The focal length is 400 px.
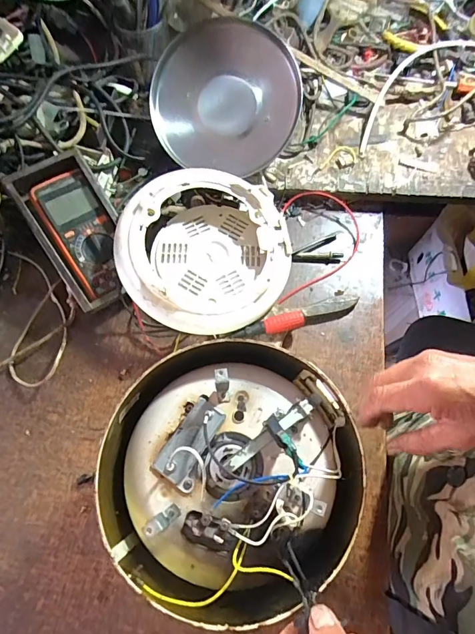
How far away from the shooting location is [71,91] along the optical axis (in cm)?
60.7

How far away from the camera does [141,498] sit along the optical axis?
14.63 inches

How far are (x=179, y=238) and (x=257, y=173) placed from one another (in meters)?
0.156

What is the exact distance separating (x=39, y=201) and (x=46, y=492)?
37.1 centimetres

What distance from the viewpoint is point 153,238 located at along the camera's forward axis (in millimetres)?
582

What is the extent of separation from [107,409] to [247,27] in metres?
0.552

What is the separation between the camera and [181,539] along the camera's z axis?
363 mm

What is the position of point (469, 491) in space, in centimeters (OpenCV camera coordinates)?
(20.0, 15.0, 34.2)

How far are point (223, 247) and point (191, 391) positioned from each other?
0.245 metres

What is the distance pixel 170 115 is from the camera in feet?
1.908

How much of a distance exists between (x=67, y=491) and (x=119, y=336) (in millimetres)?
202

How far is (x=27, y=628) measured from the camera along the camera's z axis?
43.8 cm

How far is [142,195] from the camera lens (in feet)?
1.656

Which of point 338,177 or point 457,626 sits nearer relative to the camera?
point 457,626

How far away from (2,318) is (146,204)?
26.7 cm

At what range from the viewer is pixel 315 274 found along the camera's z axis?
0.595 m

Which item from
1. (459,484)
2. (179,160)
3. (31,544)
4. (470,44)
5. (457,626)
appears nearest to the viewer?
(457,626)

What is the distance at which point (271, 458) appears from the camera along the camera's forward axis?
1.265ft

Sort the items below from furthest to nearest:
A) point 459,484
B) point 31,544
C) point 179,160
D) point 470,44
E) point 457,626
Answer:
point 470,44 → point 179,160 → point 31,544 → point 459,484 → point 457,626

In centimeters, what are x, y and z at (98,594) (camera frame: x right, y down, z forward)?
(-15.8, 31.4, 45.1)

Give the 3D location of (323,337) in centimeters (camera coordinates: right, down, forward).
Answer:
(12.0, 2.8, 55.7)

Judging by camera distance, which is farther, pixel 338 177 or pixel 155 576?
pixel 338 177

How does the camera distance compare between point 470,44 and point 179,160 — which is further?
point 470,44
